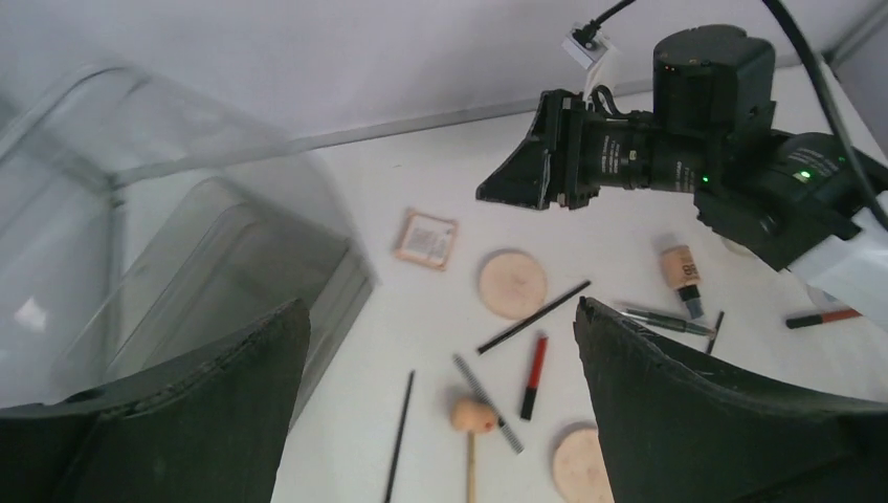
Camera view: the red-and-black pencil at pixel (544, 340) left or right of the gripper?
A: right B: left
A
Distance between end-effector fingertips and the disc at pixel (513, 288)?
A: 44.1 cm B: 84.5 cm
A
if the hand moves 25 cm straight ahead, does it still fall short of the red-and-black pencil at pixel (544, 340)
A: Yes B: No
B
